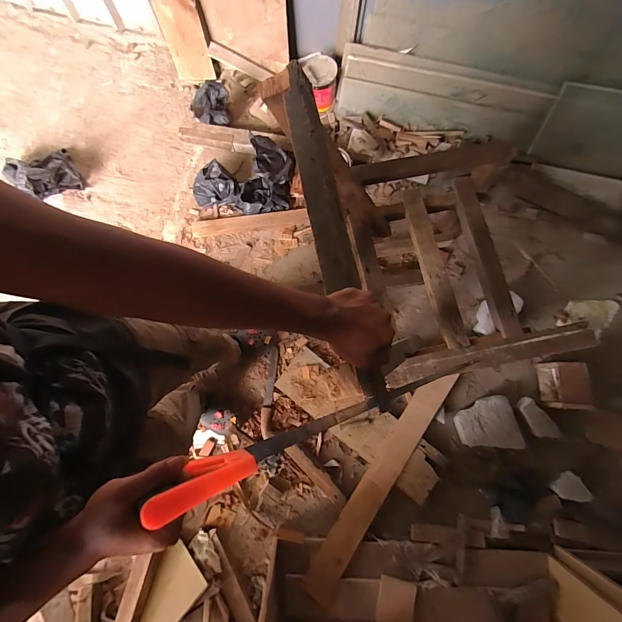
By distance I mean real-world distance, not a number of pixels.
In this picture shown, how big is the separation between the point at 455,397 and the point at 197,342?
1019mm

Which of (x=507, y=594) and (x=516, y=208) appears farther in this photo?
(x=516, y=208)

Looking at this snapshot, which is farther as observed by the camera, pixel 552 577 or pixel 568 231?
pixel 568 231

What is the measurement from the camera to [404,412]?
4.168 ft

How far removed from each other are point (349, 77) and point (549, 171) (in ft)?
3.159

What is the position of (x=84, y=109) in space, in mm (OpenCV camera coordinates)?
(-1101, -976, 1584)

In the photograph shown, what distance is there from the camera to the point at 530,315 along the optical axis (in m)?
1.358

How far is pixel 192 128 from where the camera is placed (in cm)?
145.2

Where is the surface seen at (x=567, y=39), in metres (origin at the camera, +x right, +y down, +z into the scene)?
(0.892, -0.950, 1.179)

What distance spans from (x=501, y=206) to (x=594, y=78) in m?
0.534

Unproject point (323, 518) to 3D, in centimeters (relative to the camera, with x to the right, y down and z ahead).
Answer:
(4.0, 72.7, 121.2)

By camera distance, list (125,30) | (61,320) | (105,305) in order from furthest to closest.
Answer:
(125,30)
(61,320)
(105,305)

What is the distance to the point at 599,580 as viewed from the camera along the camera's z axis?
988 mm

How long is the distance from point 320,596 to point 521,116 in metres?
1.937

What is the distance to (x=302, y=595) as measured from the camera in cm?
112.2

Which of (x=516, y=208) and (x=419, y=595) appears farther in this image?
(x=516, y=208)

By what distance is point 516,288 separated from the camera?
139.0 cm

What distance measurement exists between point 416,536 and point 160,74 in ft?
7.569

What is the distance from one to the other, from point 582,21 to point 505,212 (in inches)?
25.35

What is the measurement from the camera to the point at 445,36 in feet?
4.289

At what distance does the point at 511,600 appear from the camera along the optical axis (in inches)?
43.18

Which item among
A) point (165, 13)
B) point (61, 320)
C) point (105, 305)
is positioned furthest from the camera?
point (165, 13)

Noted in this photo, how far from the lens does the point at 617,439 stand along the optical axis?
1242mm
